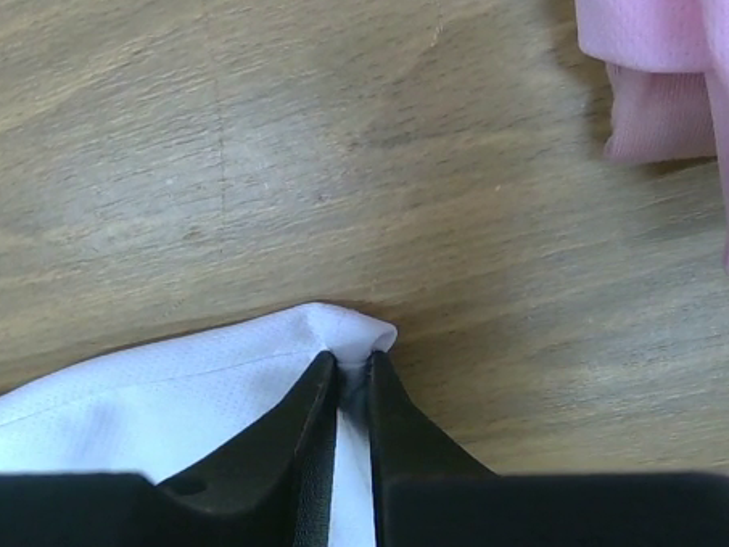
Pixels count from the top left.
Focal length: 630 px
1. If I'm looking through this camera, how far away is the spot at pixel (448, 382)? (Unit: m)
0.150 meters.
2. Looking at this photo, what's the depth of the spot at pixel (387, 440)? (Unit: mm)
92 millimeters.
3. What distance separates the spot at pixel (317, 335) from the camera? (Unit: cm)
14.9 centimeters.
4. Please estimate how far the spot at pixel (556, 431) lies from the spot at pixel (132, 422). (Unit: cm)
10.6 centimeters.
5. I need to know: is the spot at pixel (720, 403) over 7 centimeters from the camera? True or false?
True.
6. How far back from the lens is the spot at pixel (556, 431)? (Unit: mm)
149 millimeters.
